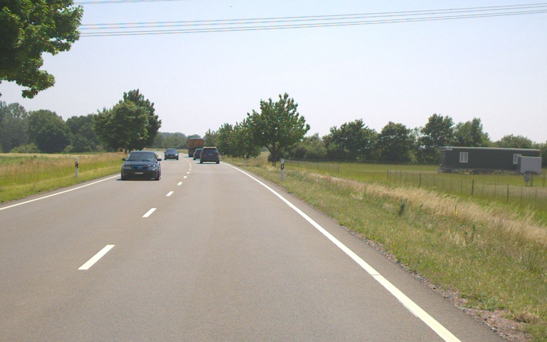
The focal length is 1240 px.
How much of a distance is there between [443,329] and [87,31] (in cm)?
3236

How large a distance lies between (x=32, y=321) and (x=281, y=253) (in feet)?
24.2

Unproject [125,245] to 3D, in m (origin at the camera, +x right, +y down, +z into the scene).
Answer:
(-2.23, 1.11, 18.64)

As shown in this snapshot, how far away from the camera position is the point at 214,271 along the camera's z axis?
15.0m

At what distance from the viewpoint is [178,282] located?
45.5 feet

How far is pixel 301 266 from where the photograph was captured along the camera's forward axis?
620 inches

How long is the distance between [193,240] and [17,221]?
6.03 metres

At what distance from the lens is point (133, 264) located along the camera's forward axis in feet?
52.5

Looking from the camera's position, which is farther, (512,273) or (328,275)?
(512,273)

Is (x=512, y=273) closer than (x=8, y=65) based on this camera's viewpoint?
Yes

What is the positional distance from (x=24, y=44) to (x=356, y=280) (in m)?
25.0

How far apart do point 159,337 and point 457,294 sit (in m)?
4.35

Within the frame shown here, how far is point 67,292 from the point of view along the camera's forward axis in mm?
12894

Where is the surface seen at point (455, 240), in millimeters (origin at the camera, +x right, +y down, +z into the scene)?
(3121, 1182, 21306)

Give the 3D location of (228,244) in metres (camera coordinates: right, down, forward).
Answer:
(-0.69, 1.13, 19.11)

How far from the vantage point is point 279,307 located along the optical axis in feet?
38.7

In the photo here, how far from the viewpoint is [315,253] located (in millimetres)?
17769

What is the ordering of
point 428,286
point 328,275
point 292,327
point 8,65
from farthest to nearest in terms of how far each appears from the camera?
1. point 8,65
2. point 328,275
3. point 428,286
4. point 292,327

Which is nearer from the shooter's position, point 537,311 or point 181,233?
point 537,311

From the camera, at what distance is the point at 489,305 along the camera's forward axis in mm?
12373

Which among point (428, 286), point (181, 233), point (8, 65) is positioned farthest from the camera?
point (8, 65)

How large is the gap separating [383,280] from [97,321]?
15.1 ft

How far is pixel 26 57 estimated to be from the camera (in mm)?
37405
